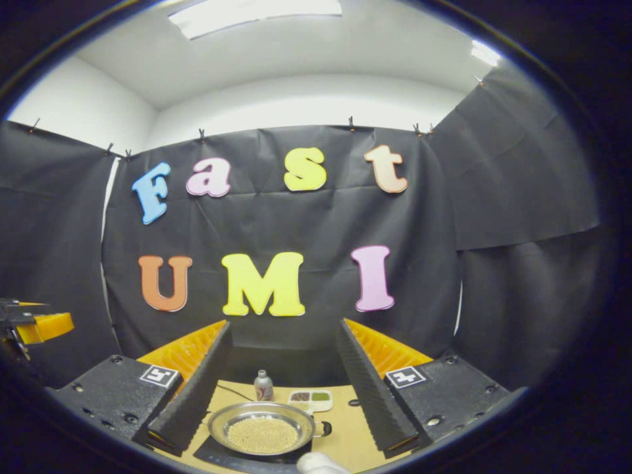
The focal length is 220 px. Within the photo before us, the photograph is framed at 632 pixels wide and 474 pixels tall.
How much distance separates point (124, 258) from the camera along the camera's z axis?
809 mm

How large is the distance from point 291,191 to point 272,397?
0.981 metres

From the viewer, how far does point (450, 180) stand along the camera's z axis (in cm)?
89.7

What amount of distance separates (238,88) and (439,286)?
2218 mm

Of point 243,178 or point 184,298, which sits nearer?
point 184,298

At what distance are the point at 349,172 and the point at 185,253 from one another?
903mm

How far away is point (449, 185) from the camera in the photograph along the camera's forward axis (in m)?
0.906

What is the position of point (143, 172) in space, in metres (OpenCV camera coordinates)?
(-1.057, -0.482, 0.950)

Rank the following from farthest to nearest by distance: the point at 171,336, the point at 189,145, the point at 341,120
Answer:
the point at 341,120
the point at 189,145
the point at 171,336

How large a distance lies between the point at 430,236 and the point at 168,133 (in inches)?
81.01

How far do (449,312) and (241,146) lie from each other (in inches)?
55.53

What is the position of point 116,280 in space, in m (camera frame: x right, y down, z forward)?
(-1.099, 0.277, 0.770)

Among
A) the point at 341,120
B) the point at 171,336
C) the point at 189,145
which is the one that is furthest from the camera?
the point at 341,120

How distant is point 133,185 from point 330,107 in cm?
146.2

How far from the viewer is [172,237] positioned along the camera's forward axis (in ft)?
2.829

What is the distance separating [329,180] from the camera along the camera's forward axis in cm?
99.5

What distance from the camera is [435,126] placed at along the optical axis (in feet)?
3.089

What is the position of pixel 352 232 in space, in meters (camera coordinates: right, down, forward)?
(0.158, -0.021, 0.909)

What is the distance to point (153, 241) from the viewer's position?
0.845m

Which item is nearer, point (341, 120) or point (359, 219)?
point (359, 219)

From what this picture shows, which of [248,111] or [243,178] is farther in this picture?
[248,111]

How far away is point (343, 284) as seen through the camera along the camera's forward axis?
0.852 metres

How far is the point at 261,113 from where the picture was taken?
1273 millimetres
